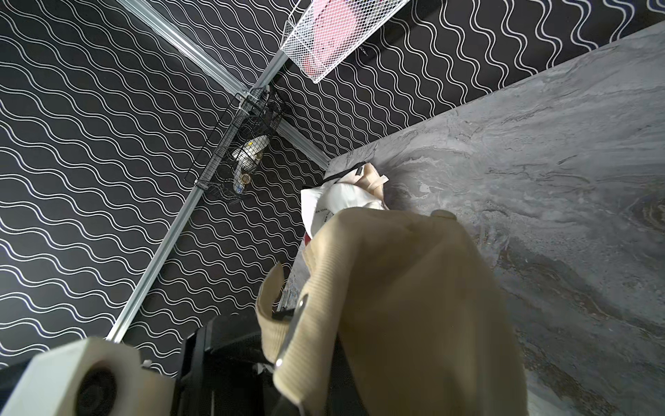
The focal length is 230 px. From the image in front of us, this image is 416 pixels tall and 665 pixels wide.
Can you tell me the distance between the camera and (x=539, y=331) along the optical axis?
305 millimetres

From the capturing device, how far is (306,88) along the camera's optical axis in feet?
2.529

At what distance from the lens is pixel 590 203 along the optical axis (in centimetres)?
32.6

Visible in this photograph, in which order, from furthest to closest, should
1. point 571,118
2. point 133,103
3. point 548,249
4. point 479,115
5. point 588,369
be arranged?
point 133,103, point 479,115, point 571,118, point 548,249, point 588,369

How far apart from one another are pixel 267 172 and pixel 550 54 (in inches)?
32.54

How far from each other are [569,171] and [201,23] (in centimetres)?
93.6

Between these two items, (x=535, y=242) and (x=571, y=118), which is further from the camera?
(x=571, y=118)

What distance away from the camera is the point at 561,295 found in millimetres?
306

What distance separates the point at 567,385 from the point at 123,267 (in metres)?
0.878

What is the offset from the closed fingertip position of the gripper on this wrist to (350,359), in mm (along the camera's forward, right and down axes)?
(10, 12, 15)

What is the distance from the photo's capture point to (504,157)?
44.8 cm

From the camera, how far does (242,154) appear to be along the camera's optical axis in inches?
28.70

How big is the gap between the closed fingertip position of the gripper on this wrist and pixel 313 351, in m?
0.027

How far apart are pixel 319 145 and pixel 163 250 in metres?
0.665

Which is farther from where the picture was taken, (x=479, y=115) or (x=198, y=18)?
(x=198, y=18)

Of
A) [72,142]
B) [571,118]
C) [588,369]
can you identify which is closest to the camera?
[588,369]

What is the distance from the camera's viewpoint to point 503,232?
0.391m

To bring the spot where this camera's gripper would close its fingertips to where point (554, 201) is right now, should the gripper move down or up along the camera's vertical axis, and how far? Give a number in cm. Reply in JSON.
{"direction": "up", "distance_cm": 5.3}

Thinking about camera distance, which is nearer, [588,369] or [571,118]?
[588,369]

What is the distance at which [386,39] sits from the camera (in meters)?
0.556

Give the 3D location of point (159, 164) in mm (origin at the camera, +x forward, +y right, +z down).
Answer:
(688, -481, -108)

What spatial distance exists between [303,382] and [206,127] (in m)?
0.867

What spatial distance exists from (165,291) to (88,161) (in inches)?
14.64

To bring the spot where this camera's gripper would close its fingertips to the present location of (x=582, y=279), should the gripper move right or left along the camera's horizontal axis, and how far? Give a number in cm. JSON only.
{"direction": "right", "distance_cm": 33.4}

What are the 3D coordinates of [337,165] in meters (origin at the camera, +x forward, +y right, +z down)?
(0.953, 0.064, -0.144)

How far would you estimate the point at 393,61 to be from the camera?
593mm

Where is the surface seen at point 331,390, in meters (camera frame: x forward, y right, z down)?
(0.063, 0.003, 0.047)
